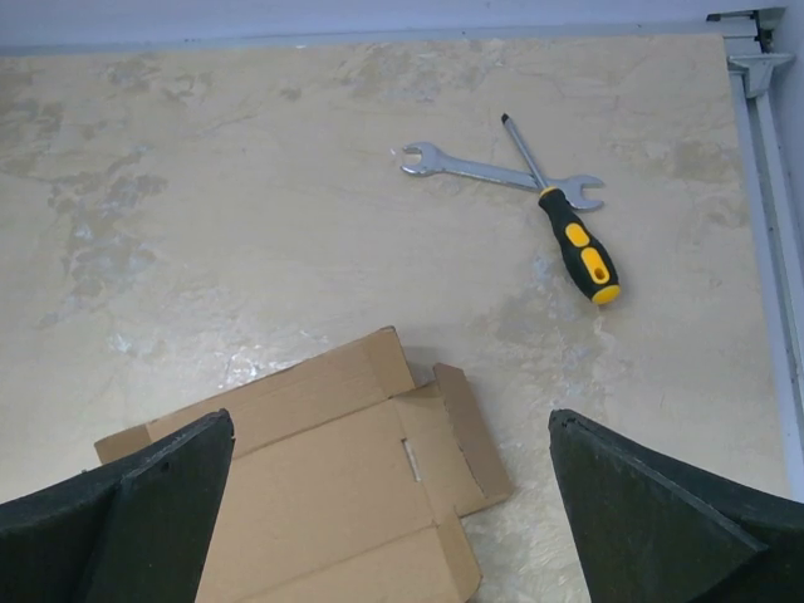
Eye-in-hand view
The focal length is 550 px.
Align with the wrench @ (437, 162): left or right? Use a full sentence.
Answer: The wrench @ (437, 162) lies to the gripper's right.
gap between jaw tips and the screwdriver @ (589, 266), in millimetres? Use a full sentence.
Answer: The Euclidean distance from the gripper fingertips to the screwdriver @ (589, 266) is 281 mm.
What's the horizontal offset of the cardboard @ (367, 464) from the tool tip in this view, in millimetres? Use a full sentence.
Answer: The left-right offset of the cardboard @ (367, 464) with respect to the end effector is 17 mm left.
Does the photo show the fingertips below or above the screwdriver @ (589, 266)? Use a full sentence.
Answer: In the photo, the fingertips are below the screwdriver @ (589, 266).
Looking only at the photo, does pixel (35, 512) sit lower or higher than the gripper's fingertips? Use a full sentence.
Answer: Pixel (35, 512) is lower in the photo.
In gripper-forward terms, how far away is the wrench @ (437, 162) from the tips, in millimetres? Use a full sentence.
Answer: In the pointing direction, the distance still to close between the jaws and the wrench @ (437, 162) is 352 mm.
